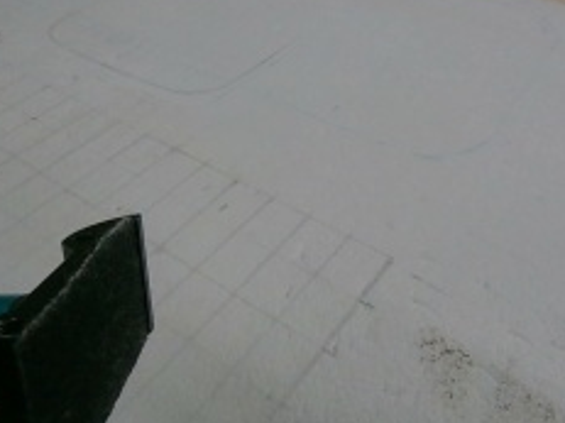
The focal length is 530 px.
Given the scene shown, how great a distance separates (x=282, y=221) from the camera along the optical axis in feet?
0.725

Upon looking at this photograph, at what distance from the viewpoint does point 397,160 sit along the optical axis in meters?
0.246

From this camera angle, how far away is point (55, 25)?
0.352 metres

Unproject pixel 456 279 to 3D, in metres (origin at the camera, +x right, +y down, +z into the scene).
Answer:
(0.065, 0.026, 0.196)

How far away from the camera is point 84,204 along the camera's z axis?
0.763 ft

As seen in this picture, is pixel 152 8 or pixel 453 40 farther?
pixel 152 8

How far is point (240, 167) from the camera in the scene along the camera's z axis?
0.807ft

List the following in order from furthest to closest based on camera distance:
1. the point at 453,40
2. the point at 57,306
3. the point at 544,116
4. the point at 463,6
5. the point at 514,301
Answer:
1. the point at 463,6
2. the point at 453,40
3. the point at 544,116
4. the point at 514,301
5. the point at 57,306

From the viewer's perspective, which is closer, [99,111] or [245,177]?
[245,177]

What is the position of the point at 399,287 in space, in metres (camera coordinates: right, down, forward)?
(0.044, 0.028, 0.195)

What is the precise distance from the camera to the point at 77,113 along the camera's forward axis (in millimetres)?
281

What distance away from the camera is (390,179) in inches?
9.30

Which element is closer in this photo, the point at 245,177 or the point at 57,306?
the point at 57,306

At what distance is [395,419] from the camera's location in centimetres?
16.0

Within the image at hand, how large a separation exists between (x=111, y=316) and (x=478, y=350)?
133 millimetres

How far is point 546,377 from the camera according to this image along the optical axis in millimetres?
167

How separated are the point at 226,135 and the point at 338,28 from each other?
0.410 ft

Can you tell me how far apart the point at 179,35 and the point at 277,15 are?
6.5 centimetres

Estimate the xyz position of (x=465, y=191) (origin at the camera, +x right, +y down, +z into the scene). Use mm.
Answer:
(80, -8, 229)

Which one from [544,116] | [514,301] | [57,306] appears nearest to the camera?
[57,306]

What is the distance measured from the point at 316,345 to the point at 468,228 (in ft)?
0.271

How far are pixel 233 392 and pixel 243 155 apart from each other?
0.118 metres

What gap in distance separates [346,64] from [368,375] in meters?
0.192
